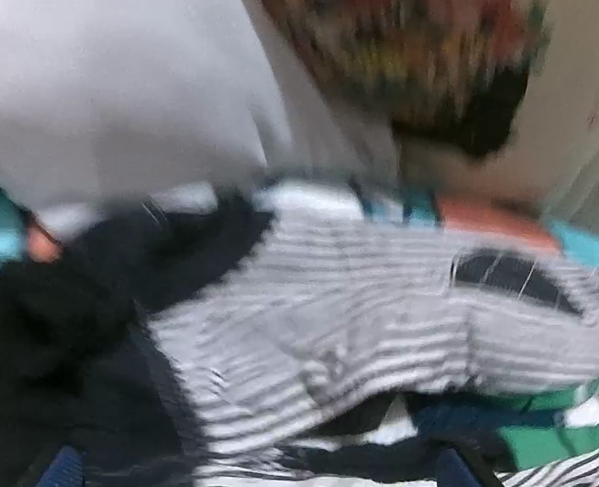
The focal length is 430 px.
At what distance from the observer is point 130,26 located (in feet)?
0.544

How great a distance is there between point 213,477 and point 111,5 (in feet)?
0.655

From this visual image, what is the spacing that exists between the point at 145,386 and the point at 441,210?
9.44 inches

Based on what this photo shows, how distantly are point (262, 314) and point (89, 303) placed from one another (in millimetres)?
71

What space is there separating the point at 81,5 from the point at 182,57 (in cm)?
5.6

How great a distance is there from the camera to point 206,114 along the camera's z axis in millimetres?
205

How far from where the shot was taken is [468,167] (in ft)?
0.991

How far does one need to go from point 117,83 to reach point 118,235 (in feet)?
0.248

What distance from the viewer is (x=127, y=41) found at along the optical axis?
0.167m

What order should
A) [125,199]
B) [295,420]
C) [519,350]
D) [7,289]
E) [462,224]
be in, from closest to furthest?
[7,289], [295,420], [519,350], [125,199], [462,224]

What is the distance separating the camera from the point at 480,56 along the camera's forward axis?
217 mm

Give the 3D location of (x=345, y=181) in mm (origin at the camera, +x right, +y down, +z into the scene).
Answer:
(33, -44, 298)

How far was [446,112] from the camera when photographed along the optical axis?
25.7 cm

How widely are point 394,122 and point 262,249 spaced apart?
0.485 ft

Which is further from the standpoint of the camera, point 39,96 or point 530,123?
point 530,123

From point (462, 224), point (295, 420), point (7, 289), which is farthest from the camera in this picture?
point (462, 224)

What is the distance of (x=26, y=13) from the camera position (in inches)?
5.66

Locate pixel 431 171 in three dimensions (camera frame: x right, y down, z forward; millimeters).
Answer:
(103, -58, 320)

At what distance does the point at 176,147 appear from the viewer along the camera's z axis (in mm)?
209

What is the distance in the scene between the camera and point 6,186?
190 mm

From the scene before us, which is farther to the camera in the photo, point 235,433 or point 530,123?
point 530,123

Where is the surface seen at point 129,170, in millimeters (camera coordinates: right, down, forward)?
(-86, -40, 205)

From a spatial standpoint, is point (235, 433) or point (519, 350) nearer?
point (235, 433)
